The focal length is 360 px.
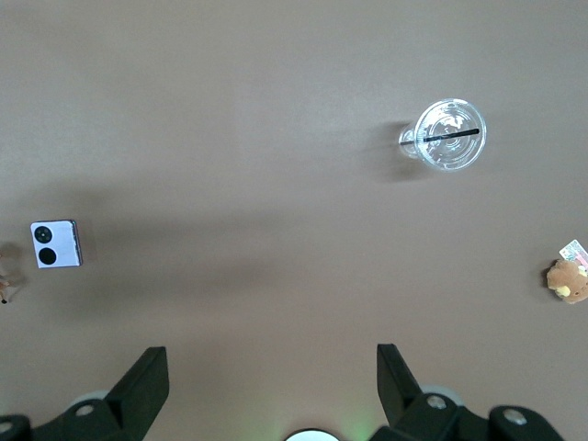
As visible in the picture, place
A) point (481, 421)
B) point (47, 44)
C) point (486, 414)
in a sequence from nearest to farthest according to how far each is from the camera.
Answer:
1. point (481, 421)
2. point (47, 44)
3. point (486, 414)

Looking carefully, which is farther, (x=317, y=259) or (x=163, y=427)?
(x=163, y=427)

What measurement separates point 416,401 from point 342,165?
1.769 ft

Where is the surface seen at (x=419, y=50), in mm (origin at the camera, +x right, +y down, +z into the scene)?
(205, -287, 589)

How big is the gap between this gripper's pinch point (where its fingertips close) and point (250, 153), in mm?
495

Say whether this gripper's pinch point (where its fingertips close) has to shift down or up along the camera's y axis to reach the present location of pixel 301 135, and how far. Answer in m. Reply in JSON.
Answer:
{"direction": "up", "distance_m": 0.209}

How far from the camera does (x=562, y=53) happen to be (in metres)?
0.587

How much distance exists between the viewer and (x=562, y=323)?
2.199 ft

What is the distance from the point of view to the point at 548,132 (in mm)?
610

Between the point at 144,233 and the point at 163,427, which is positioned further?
the point at 163,427

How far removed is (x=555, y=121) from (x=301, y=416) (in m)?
0.719

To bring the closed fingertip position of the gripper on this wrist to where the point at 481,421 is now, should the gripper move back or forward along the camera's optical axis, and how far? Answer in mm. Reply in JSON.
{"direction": "back", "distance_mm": 61}

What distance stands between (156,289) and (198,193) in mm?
202

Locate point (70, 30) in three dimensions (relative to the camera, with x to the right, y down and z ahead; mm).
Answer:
(-377, -319, 587)

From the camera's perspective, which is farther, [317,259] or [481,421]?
[317,259]

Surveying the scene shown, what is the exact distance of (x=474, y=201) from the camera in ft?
2.072

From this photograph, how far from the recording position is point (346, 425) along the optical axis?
0.711 meters

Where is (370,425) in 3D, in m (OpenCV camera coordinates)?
(0.150, 0.411, 0.711)

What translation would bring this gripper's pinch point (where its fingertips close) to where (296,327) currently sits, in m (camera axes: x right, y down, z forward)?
(0.011, 0.141, 0.512)

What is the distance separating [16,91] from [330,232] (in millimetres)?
594

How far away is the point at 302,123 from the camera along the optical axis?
611mm

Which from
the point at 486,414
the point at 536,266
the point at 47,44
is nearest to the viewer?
the point at 47,44

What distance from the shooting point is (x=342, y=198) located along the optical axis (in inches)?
24.92

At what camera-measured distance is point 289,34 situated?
586 millimetres

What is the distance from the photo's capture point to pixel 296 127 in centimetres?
61.2

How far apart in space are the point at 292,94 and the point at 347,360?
504 mm

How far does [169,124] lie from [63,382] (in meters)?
0.552
